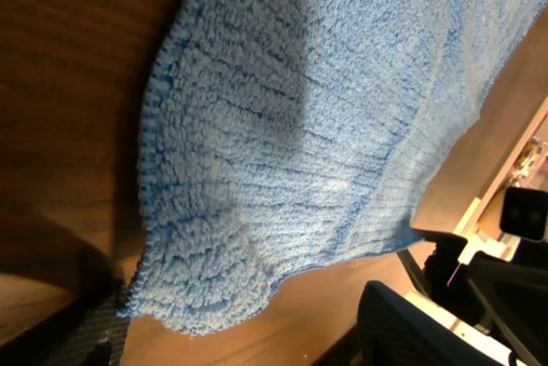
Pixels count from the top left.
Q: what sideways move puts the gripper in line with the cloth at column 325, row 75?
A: Right 27 millimetres
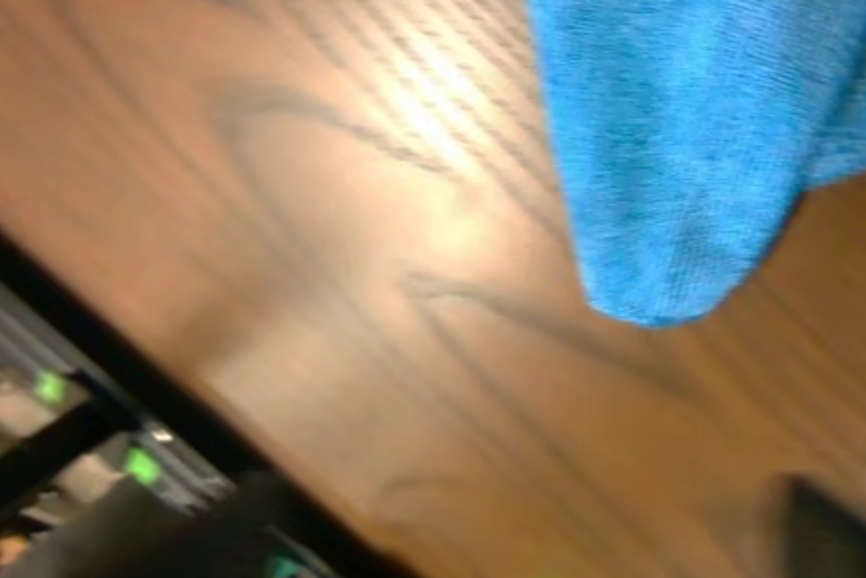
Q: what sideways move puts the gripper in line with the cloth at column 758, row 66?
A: Right 56 millimetres
